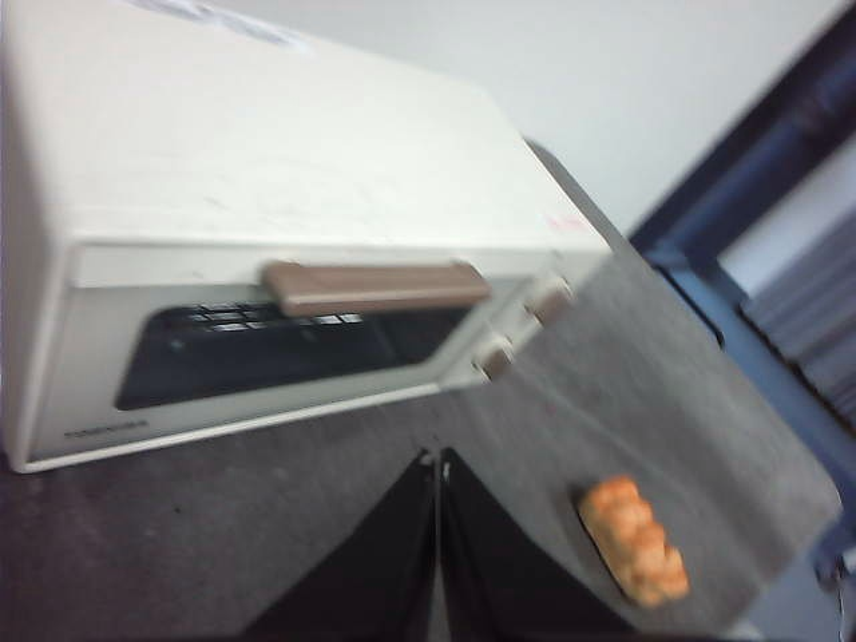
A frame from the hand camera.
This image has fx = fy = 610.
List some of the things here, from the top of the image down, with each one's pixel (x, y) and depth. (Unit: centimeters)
1. white toaster oven: [214, 222]; 25.2 cm
2. orange bread loaf: [634, 547]; 50.2 cm

